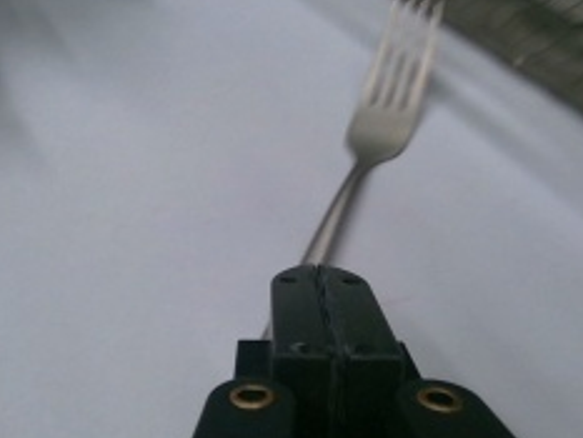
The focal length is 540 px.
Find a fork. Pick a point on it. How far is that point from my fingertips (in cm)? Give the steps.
Where the fingertips would meet: pixel (302, 309), depth ≈ 11.2 cm
Fork: pixel (386, 113), depth ≈ 20.9 cm
Ahead = object depth − fingertip depth = 20.9 − 11.2 = 9.7 cm
Right of the fingertips ≈ 4.0 cm
Down from the fingertips ≈ -6.8 cm
Distance = √(ahead² + right² + down²) = √(9.7² + 4.0² + (-6.8)²) = 12.5 cm
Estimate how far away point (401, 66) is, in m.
0.22
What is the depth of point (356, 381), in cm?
7.5
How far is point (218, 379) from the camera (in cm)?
16.7
